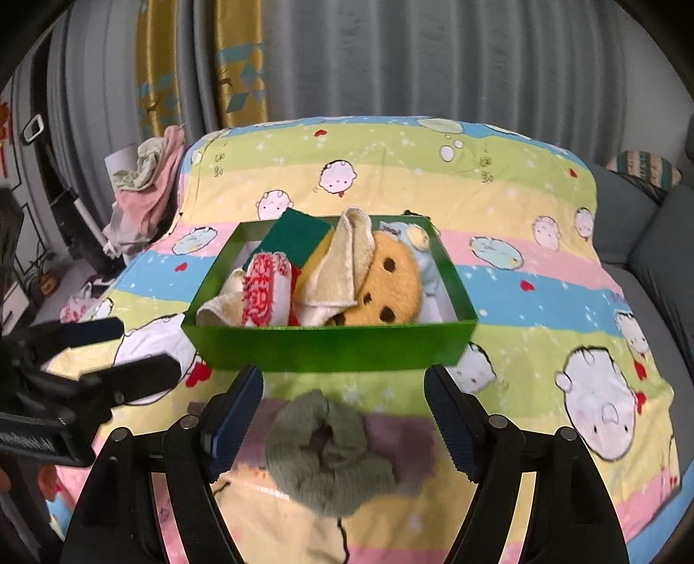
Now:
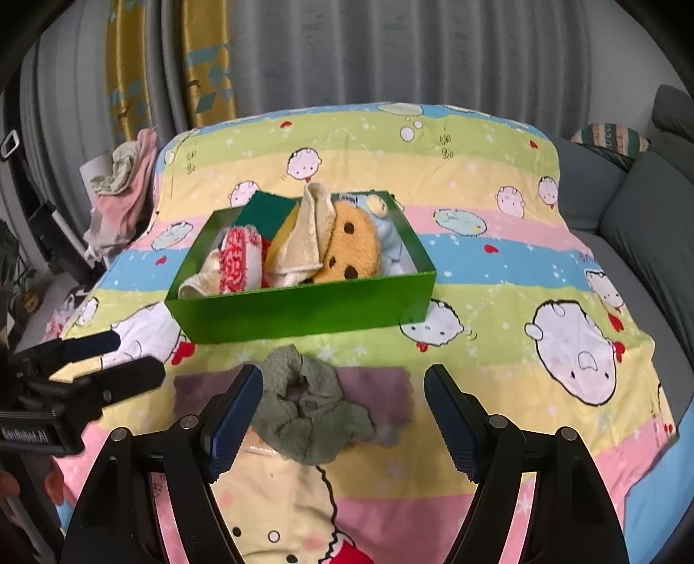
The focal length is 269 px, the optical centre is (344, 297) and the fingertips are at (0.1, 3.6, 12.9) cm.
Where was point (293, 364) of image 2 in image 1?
[319, 412]
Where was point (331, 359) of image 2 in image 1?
[357, 402]
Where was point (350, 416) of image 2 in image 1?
[373, 469]
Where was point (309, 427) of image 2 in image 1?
[331, 481]
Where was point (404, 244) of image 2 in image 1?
[442, 280]
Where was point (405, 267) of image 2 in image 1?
[442, 306]
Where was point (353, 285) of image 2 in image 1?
[389, 331]
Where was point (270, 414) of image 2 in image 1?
[292, 466]
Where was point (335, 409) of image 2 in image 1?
[359, 462]
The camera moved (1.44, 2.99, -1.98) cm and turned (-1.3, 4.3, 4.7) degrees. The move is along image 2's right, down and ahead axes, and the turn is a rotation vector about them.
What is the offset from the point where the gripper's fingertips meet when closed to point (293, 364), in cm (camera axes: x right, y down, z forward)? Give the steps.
Match in image 1: (319, 412)
Lens distortion: too large to triangulate
Depth: about 20.3 cm
Right of the camera: about -4.0 cm
Down from the camera: about 5.3 cm
Offset = (right, down, depth) - fingertips = (-4.0, 5.3, 20.3) - (0.1, 3.6, 12.9) = (-4.1, 1.7, 7.4) cm
Between the fingers? no
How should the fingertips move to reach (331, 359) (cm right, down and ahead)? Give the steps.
Match in image 1: (357, 402)
Lens distortion: too large to triangulate
Depth: about 25.5 cm
Right of the camera = (x - centre x) * depth / focal length = (331 - 344) * 25.5 / 269 = -1.2 cm
Down from the camera = (y - centre y) * depth / focal length = (359 - 297) * 25.5 / 269 = 5.9 cm
Offset = (right, down, depth) - fingertips = (-1.2, 5.9, 25.5) - (0.1, 3.6, 12.9) = (-1.3, 2.3, 12.6) cm
Between the fingers? no
